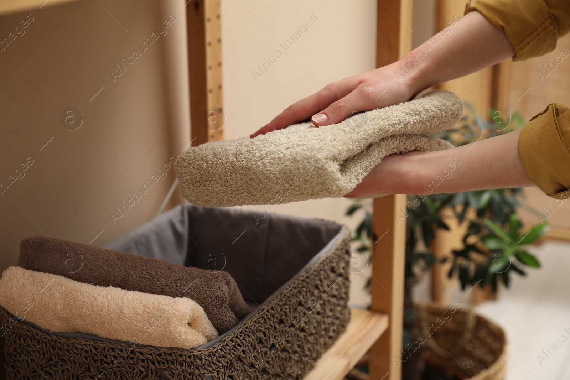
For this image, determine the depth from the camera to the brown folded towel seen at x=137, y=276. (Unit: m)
The estimated depth of the brown folded towel seen at x=137, y=276 from the camera is 0.718 metres.
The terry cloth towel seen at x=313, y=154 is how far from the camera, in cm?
The terry cloth towel seen at x=313, y=154 has a depth from the camera of 64.8 centimetres.
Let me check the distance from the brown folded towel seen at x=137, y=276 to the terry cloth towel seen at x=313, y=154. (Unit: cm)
The distance separating the brown folded towel seen at x=137, y=276 and the terry cloth towel seen at x=313, y=154 is roughly 23.0 centimetres.
